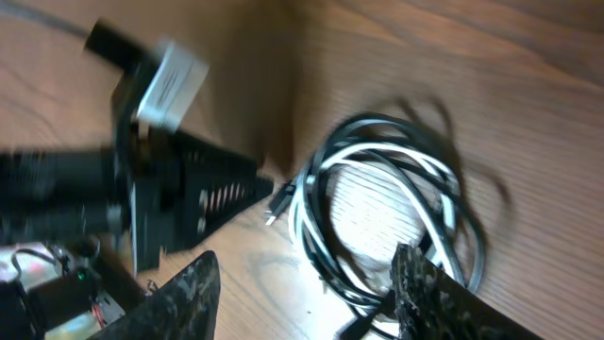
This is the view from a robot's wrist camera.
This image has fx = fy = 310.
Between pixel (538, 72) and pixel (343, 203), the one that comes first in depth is pixel (538, 72).
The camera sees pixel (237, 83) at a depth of 26.7 cm.
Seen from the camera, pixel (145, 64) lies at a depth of 16.2 cm.
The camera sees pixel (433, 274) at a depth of 7.3 cm.
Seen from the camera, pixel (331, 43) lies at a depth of 21.7 cm.
